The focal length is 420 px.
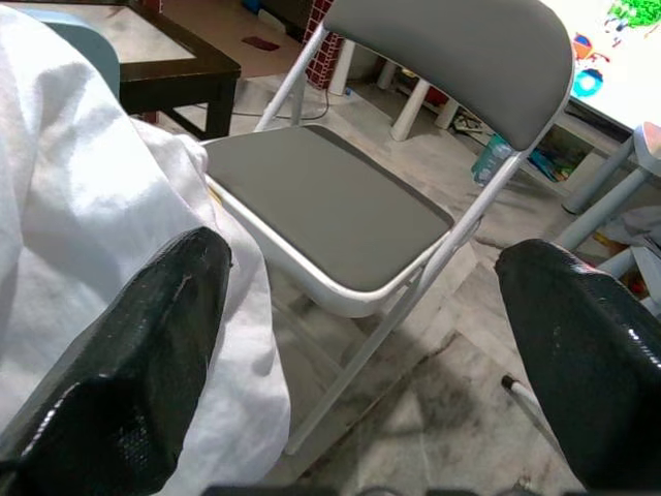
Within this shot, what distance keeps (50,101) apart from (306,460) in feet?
2.64

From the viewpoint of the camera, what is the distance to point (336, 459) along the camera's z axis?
2.670ft

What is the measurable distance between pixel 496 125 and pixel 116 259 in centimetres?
67.7

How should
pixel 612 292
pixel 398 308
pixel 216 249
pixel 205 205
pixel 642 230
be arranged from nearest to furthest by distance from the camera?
1. pixel 612 292
2. pixel 216 249
3. pixel 205 205
4. pixel 398 308
5. pixel 642 230

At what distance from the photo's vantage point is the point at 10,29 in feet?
0.49

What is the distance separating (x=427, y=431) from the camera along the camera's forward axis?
0.90m

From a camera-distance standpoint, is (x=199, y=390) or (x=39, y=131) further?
(x=39, y=131)

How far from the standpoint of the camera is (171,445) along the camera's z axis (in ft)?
0.23

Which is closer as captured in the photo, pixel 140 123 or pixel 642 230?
pixel 140 123

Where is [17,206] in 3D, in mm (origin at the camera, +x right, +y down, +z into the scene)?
(-100, -12, 131)

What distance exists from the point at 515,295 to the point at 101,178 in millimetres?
140

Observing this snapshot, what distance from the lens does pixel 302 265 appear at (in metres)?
0.57

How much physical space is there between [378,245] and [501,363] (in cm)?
66.8

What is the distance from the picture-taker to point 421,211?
78.8 centimetres

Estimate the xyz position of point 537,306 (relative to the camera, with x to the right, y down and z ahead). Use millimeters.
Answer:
(42, 13, 84)

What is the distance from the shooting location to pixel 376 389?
3.068 feet

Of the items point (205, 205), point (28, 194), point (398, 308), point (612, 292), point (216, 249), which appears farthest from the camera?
point (398, 308)

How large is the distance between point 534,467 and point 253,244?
3.312 ft

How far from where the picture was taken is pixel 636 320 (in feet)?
0.21

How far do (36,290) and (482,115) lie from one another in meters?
0.71

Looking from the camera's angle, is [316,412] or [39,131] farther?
[316,412]

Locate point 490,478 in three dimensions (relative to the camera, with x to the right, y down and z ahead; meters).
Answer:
(0.339, 0.498, 0.873)

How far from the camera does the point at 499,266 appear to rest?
4.17 inches
